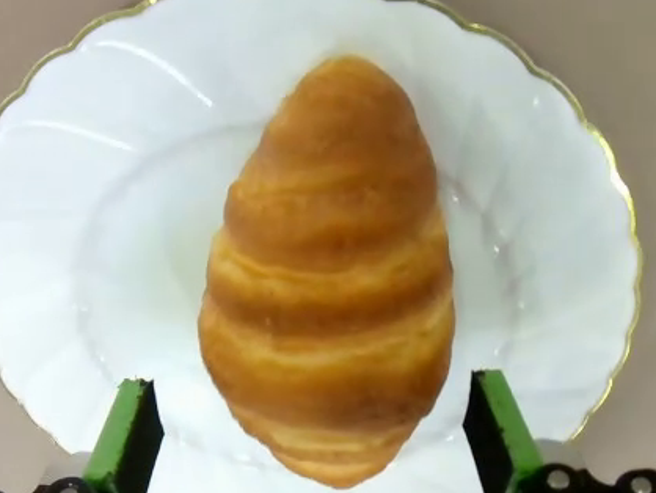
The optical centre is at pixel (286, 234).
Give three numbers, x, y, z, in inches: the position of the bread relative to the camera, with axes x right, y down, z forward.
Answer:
(0.4, 0.3, 4.8)
